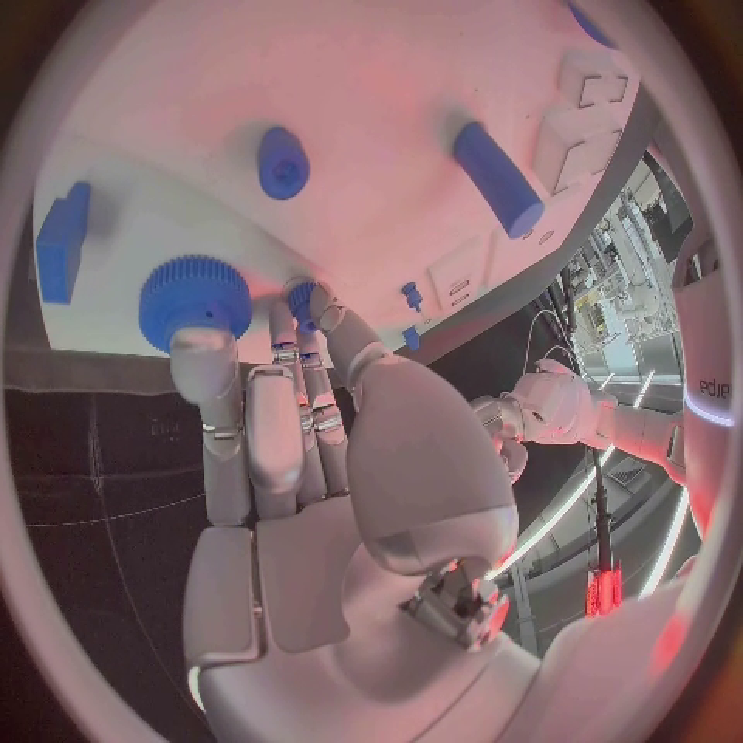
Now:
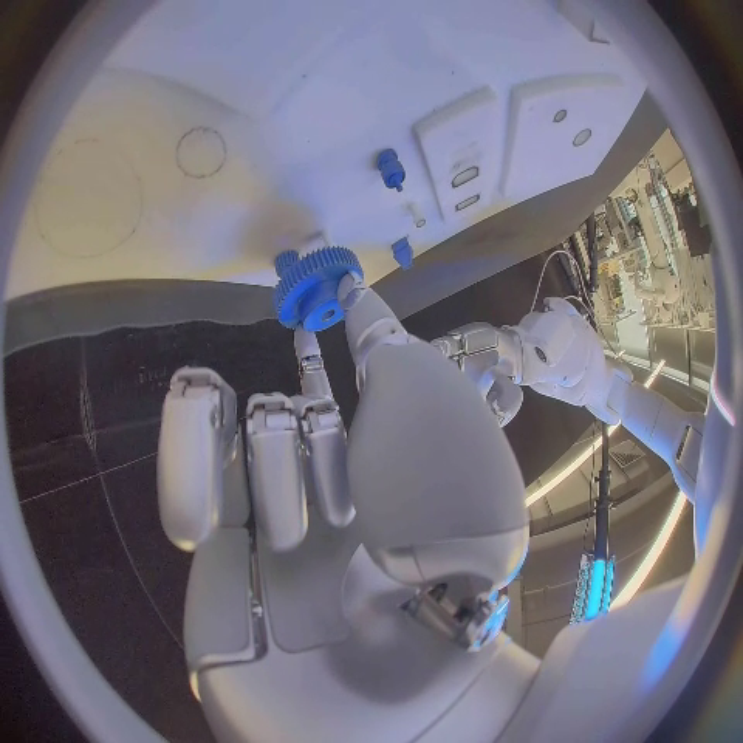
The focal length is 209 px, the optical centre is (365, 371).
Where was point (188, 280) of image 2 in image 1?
[252, 366]
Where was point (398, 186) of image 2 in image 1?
[417, 307]
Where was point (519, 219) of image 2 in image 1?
[500, 293]
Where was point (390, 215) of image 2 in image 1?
[405, 316]
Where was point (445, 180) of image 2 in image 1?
[445, 292]
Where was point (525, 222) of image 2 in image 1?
[506, 293]
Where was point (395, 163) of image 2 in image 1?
[415, 292]
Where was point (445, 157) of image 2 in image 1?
[446, 281]
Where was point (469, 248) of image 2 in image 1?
[461, 321]
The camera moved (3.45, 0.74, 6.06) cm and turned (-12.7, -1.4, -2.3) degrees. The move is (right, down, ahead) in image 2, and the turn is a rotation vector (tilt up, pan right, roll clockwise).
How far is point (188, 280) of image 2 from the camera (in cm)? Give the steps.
Same point in image 1: (252, 366)
Lens distortion: too large to triangulate
Estimated depth ≈ 12.3 cm
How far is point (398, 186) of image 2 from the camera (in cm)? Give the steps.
Same point in image 1: (417, 307)
Lens distortion: too large to triangulate
Estimated depth ≈ 10.6 cm
